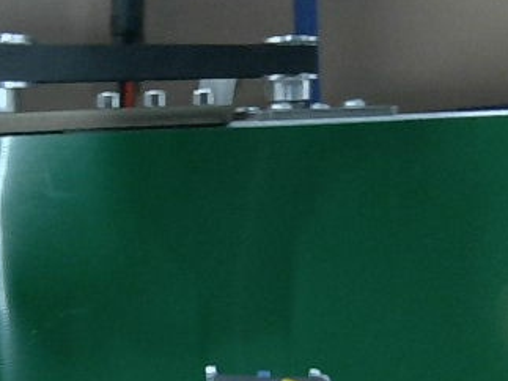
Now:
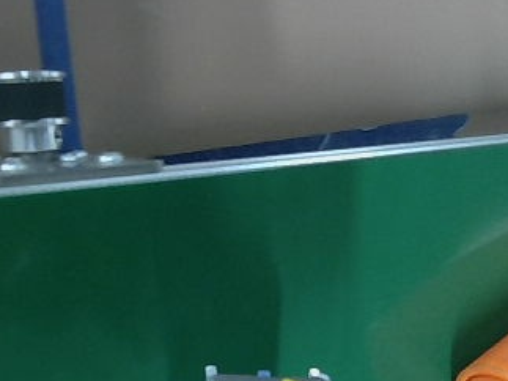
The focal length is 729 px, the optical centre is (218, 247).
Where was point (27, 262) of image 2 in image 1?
[289, 177]
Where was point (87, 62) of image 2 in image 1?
[331, 34]
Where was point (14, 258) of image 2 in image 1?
[280, 174]
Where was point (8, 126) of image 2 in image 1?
[272, 80]
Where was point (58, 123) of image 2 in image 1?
[311, 78]
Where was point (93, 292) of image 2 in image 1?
[335, 205]
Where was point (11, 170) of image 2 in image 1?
[280, 109]
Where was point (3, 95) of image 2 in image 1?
[272, 54]
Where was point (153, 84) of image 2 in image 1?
[383, 52]
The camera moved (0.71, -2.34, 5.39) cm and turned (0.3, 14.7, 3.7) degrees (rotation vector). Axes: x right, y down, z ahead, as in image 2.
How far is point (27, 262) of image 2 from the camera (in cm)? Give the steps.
In image 1: (289, 177)
Lens distortion: small
Without the rotation = (289, 177) rotated by (-0.3, -14.7, -3.7) degrees = (96, 182)
Parallax in y = 182 − 262 = -80 px
Pixels from centre = 182 − 247 = -65 px
Depth = (focal length × move down − pixels from centre × move ahead) / parallax = (729 × (-2.34) − (-65) × 5.39) / (-80) = (-1705.86 − (-350.35)) / (-80) = -1355.51 / (-80) = 16.9 cm
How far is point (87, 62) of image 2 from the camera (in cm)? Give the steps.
In image 1: (331, 34)
Lens distortion: small
Without the rotation = (331, 34) rotated by (-0.3, -14.7, -3.7) degrees = (129, 38)
Parallax in x = 129 − 87 = 42 px
Pixels from centre = 129 − 218 = -89 px
Depth = (focal length × move right − pixels from centre × move ahead) / parallax = (729 × 0.71 − (-89) × 5.39) / 42 = (517.59 − (-479.71)) / 42 = 997.3 / 42 = 23.7 cm
